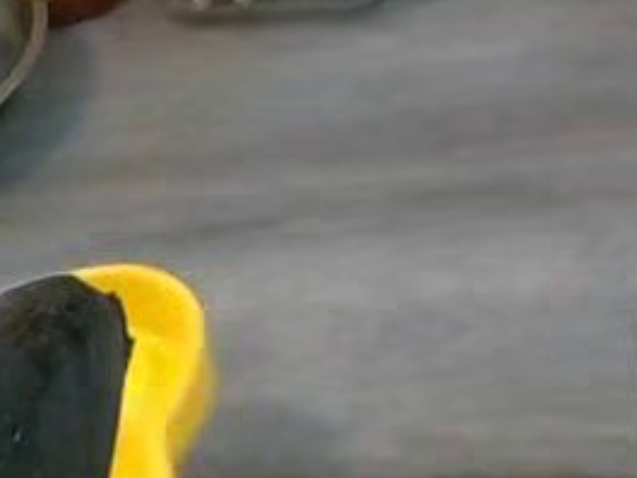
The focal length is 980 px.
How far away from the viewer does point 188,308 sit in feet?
0.602

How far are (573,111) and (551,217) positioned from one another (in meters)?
0.054

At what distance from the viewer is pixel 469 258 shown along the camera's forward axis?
274 millimetres

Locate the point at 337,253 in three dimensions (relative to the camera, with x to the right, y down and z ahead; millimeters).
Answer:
(6, 4, 280)

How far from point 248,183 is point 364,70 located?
0.072m

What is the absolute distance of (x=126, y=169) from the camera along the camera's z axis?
12.64 inches

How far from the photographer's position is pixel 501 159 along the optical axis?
0.306 meters

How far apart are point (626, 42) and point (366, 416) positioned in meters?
0.189

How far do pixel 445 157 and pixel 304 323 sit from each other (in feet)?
0.267

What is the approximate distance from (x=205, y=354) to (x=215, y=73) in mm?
201

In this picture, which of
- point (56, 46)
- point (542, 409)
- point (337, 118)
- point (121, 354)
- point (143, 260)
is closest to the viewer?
point (121, 354)

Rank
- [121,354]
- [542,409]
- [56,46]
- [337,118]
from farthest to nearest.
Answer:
[56,46]
[337,118]
[542,409]
[121,354]

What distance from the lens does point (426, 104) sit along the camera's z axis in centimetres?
33.2

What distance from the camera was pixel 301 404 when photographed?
240 millimetres

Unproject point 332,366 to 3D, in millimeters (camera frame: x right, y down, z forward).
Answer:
(4, 33, 248)

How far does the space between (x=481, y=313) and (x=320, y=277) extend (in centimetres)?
4.7

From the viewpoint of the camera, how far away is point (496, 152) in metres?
0.308

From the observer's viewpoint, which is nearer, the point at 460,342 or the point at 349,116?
the point at 460,342

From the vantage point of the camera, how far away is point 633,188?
0.289 m

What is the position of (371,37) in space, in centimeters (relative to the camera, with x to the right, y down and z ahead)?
(2.0, -7.6, 36.7)

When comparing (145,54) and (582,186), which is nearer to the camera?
(582,186)

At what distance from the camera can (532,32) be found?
0.359 m

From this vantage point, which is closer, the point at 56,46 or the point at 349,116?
the point at 349,116
